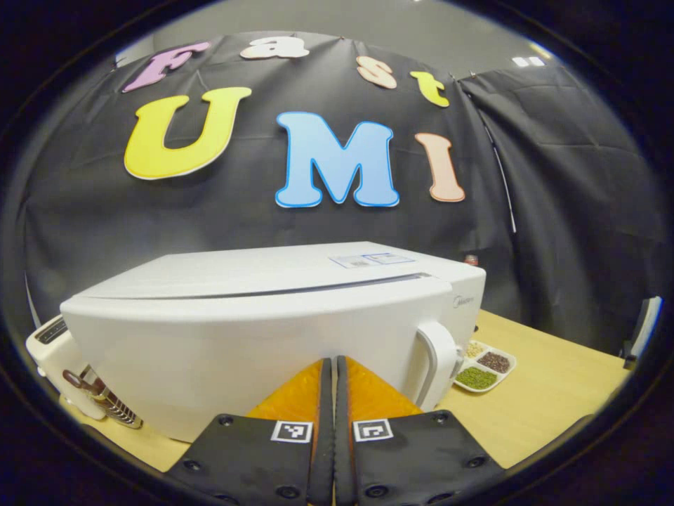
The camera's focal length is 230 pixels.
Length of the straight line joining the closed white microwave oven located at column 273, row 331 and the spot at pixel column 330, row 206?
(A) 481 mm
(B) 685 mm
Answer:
(A)
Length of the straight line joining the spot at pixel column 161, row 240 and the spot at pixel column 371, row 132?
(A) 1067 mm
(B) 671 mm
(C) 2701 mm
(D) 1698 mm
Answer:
(B)
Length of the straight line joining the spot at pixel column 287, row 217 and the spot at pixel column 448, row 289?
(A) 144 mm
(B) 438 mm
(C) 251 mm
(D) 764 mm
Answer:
(B)
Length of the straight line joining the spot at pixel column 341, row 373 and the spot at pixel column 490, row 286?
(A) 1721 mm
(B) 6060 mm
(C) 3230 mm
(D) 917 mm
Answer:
(D)
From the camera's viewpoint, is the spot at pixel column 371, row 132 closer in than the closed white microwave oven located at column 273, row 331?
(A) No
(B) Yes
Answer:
(A)
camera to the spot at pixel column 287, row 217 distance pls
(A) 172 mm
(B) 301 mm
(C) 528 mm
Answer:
(C)
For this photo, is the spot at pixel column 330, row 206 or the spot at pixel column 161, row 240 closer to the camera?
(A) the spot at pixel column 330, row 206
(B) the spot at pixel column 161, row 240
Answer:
(B)
